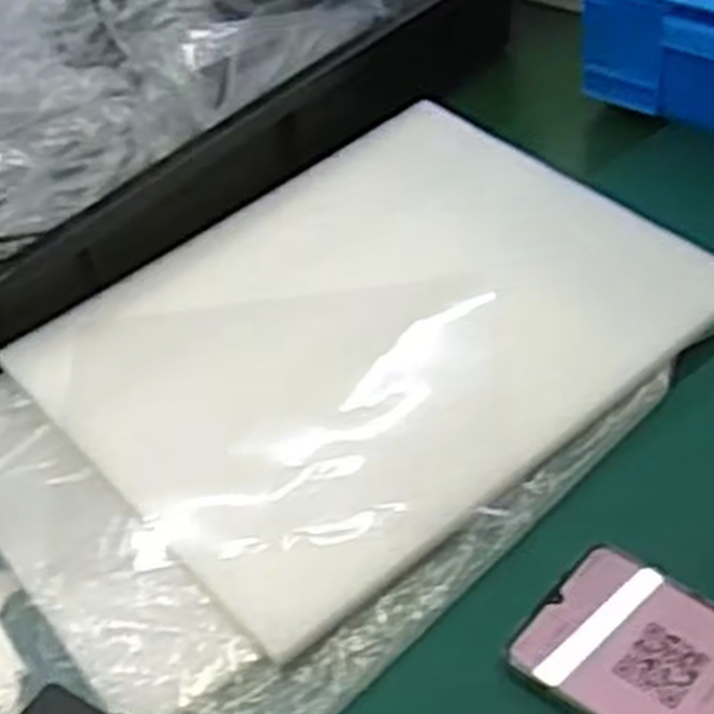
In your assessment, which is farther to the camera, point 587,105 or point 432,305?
point 587,105

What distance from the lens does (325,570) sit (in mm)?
493

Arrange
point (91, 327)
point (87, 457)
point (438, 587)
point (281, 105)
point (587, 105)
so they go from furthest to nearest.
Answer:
point (587, 105)
point (281, 105)
point (91, 327)
point (87, 457)
point (438, 587)

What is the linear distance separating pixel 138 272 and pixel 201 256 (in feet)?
0.116

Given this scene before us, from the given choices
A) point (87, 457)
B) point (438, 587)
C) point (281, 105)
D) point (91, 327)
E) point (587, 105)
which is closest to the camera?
point (438, 587)

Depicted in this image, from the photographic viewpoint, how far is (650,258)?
590 millimetres

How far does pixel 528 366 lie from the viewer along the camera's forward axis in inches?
22.02

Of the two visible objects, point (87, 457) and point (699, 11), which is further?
point (699, 11)

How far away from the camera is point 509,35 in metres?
0.811

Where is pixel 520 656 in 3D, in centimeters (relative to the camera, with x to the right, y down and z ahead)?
(6.5, 11.9, 45.5)

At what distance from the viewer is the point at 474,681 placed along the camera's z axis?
452 mm

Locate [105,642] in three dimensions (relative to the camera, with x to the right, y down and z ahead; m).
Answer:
(-0.105, 0.120, 0.488)

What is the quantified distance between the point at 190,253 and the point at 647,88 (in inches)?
11.27

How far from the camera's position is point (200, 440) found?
55.6 centimetres

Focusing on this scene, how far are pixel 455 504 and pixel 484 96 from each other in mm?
401

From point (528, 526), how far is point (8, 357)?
289mm

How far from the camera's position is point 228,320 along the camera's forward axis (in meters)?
0.605

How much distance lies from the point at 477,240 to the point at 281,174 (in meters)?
0.138

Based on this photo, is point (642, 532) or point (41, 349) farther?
point (41, 349)

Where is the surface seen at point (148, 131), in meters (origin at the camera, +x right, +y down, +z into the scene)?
(-0.116, -0.125, 0.658)

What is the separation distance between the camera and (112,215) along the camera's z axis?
0.624 metres

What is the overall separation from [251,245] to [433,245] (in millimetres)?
102

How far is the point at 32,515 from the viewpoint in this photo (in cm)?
54.4
